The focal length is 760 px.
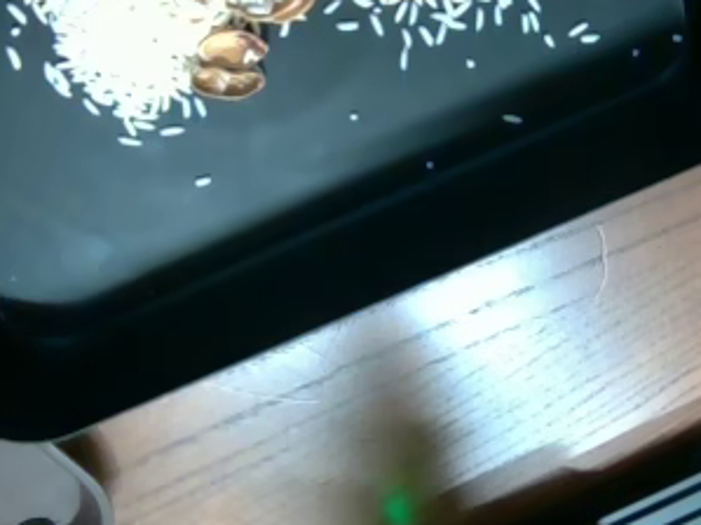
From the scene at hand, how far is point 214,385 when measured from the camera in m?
0.304

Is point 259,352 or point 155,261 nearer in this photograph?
point 259,352

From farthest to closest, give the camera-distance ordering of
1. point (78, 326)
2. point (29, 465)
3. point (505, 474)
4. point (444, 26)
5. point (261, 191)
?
point (505, 474) > point (29, 465) > point (78, 326) > point (261, 191) > point (444, 26)

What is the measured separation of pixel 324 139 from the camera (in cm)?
24.8

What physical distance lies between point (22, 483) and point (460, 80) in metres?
0.238

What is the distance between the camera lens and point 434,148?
253mm

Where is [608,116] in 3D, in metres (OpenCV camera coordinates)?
(0.086, -0.049, 0.247)

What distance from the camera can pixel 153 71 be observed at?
232mm

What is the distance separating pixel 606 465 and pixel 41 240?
0.873 ft

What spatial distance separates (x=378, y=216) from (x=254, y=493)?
5.98 inches

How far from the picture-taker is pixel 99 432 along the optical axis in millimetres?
312

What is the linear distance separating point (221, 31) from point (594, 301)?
17.3 cm

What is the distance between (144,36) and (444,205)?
0.104 m

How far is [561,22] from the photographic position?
0.233 meters

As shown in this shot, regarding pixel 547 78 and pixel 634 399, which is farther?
pixel 634 399

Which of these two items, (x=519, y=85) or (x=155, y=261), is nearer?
(x=519, y=85)

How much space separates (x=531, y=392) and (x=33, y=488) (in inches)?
8.32

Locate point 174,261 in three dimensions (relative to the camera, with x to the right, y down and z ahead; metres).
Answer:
(-0.059, 0.000, 0.269)

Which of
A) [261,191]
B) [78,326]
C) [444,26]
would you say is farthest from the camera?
[78,326]

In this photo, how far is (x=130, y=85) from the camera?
234 mm

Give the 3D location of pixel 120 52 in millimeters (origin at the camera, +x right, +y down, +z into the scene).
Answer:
(-65, -59, 228)

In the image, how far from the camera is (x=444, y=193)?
0.256 metres

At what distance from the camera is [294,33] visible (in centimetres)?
22.9
